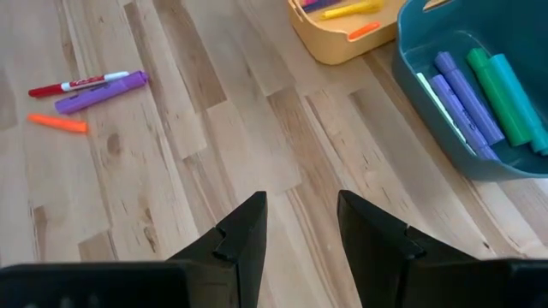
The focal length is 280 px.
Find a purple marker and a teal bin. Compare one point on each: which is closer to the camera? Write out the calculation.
Purple marker: at (69, 105), depth: about 35.7 cm
Teal bin: at (501, 26), depth: about 31.5 cm
Depths: 31.5 < 35.7
Closer: teal bin
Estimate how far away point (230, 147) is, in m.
0.332
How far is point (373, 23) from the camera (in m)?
0.359
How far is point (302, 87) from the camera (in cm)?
34.8
